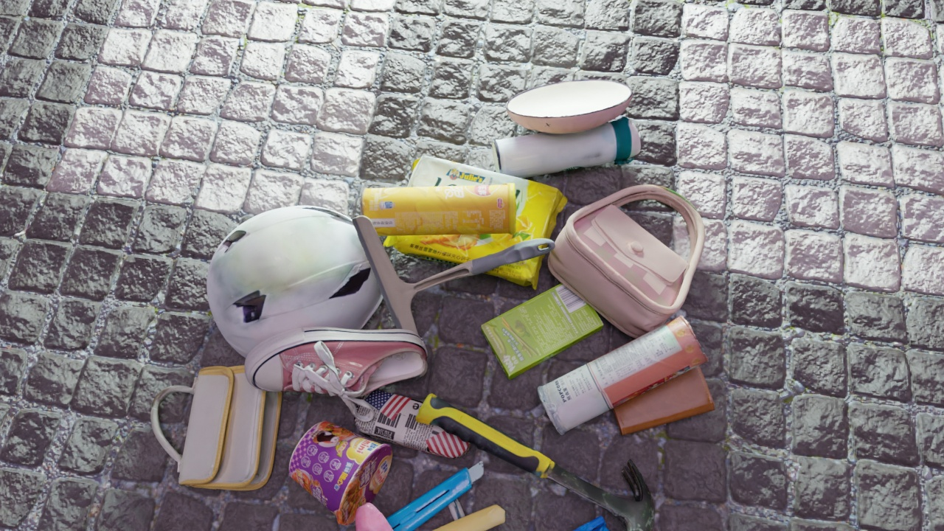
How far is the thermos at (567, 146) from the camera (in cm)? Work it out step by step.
Edge pixels: (494, 163), (639, 137)
Actual span parallel to the image plane ≈ 22.9 cm
Span in the image = √((639 − 494)² + (163 − 137)²) = 147 px
Focal length ≈ 680 px
Distance from the camera = focal length × actual span ÷ span in the image = 680 × 22.9 ÷ 147 = 105.9 cm
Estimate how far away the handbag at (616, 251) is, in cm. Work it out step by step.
Edge pixels: (569, 215), (681, 308)
Actual span parallel to the image plane ≈ 20.9 cm
Span in the image = √((681 − 569)² + (308 − 215)²) = 146 px
Distance from the camera = focal length × actual span ÷ span in the image = 680 × 20.9 ÷ 146 = 97.3 cm
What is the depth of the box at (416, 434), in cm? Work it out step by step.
Edge pixels: (355, 419), (465, 453)
Actual span parallel to the image plane ≈ 15.7 cm
Span in the image = √((465 − 355)² + (453 − 419)²) = 115 px
Distance from the camera = focal length × actual span ÷ span in the image = 680 × 15.7 ÷ 115 = 92.8 cm
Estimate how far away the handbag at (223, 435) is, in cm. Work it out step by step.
Edge pixels: (151, 425), (279, 425)
Actual span parallel to the image plane ≈ 17.5 cm
Span in the image = 279 − 151 = 128 px
Distance from the camera = focal length × actual span ÷ span in the image = 680 × 17.5 ÷ 128 = 93.0 cm
